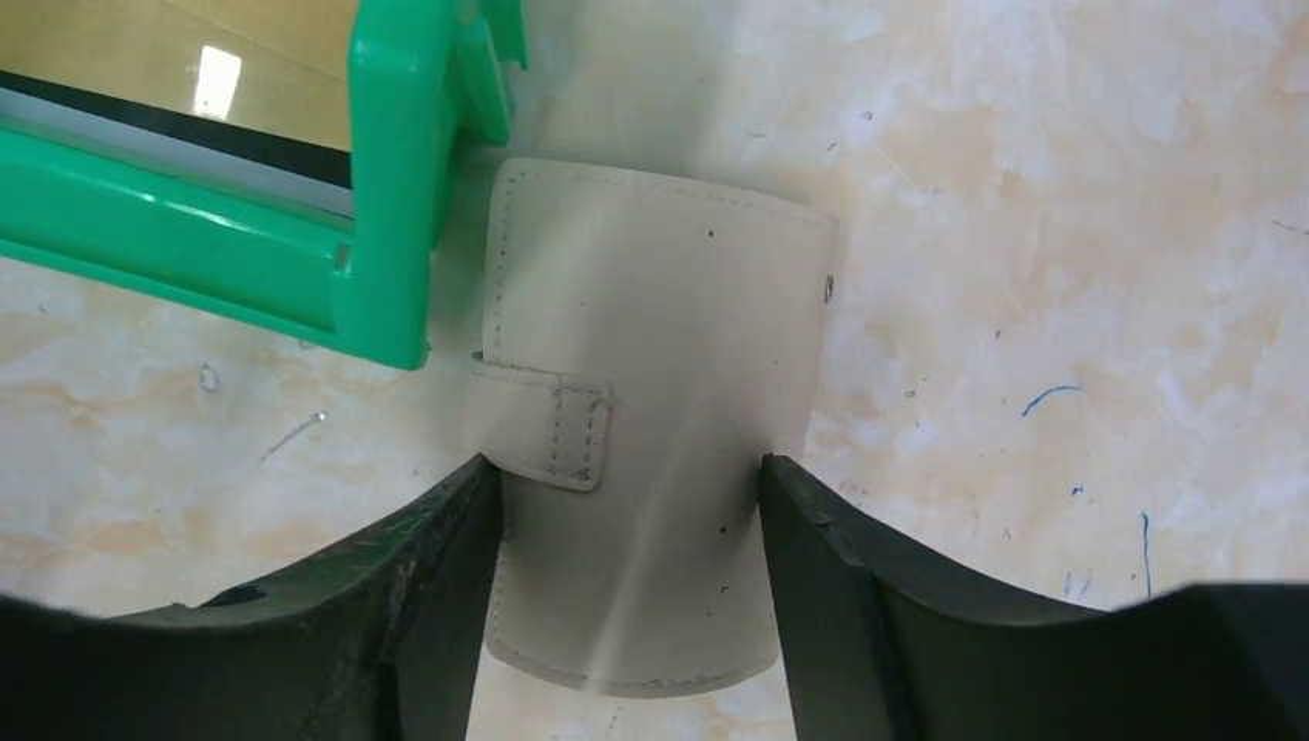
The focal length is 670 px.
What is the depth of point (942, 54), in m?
0.168
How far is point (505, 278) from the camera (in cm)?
13.6
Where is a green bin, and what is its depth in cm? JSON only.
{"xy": [385, 199], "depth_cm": 9.4}
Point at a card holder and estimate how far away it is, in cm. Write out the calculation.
Location: (641, 446)
Opposite edges: (603, 694), (670, 177)
Apparent size = sqrt((670 - 603)**2 + (694 - 177)**2) = 521 px
Real size ~ 10.8 cm
Depth = focal length * real size / apparent size = 670 * 10.8 / 521 = 13.9 cm
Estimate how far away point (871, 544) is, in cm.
9.2
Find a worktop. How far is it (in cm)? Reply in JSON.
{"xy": [1081, 233], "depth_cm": 17.6}
